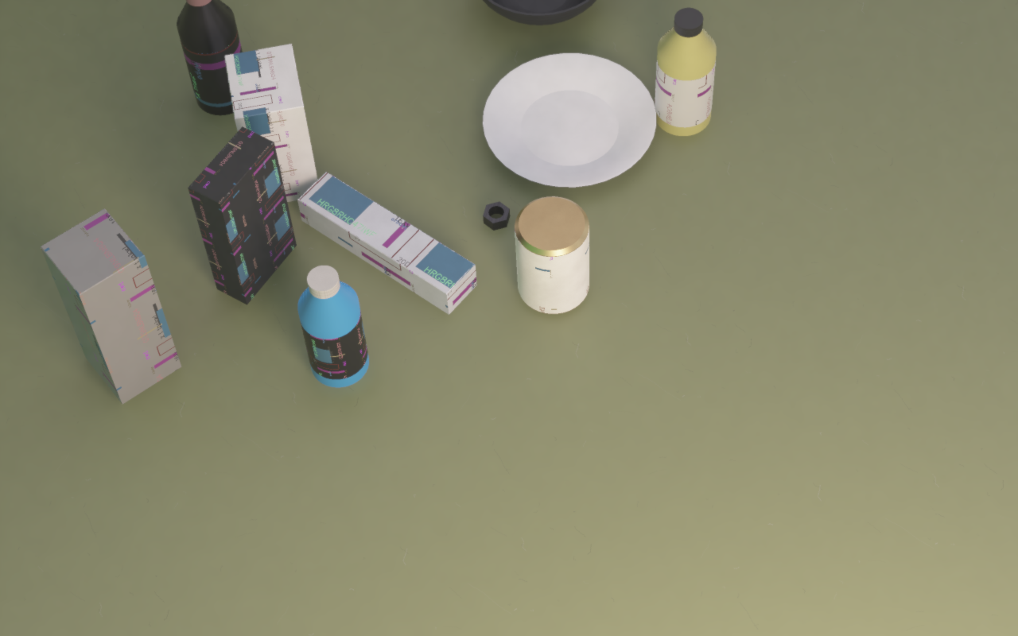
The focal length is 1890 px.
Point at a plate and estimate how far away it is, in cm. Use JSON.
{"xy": [569, 120], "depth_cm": 208.5}
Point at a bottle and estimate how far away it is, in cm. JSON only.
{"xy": [685, 75], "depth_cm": 198.9}
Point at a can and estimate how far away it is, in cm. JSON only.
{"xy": [552, 254], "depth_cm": 185.7}
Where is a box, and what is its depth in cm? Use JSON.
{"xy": [274, 110], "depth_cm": 191.6}
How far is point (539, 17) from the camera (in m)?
2.112
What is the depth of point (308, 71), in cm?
214.3
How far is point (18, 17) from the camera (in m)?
2.205
